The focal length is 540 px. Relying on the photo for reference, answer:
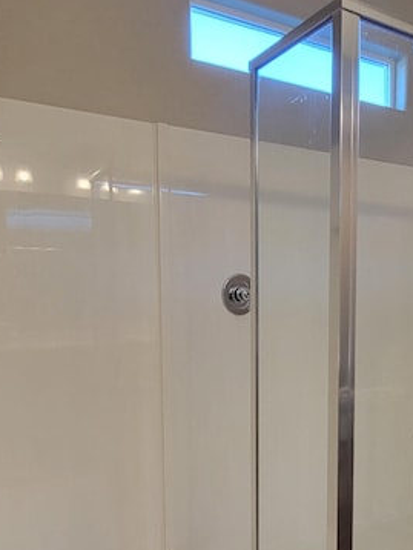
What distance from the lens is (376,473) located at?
238 centimetres

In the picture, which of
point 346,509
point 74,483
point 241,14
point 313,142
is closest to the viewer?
point 346,509

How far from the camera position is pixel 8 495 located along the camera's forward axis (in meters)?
1.80

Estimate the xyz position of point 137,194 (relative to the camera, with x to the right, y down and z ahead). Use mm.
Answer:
(-238, -269, 2050)

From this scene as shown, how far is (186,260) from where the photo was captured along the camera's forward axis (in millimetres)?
2112

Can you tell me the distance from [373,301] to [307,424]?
982 millimetres

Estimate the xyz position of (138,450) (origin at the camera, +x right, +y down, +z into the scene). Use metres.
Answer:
(-0.25, 0.69, 2.01)

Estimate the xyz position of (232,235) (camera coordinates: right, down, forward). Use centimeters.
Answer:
(12, -13, 219)

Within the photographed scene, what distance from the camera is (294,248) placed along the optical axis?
1.63 meters

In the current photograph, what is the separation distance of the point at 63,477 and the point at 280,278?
41.3 inches

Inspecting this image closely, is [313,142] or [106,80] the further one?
[106,80]

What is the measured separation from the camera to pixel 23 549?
181cm

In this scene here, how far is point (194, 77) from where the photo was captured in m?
2.19

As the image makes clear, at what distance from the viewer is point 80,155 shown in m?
1.97

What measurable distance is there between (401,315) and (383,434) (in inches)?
22.4

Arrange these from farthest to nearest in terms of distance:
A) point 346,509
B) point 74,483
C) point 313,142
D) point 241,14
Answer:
1. point 241,14
2. point 74,483
3. point 313,142
4. point 346,509

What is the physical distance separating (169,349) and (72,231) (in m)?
0.55

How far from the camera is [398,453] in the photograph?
2.47 m

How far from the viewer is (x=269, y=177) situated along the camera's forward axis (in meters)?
1.75

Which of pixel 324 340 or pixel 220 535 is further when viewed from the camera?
pixel 220 535

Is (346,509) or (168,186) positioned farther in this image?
(168,186)

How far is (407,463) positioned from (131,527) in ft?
4.55

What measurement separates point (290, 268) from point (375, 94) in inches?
43.2
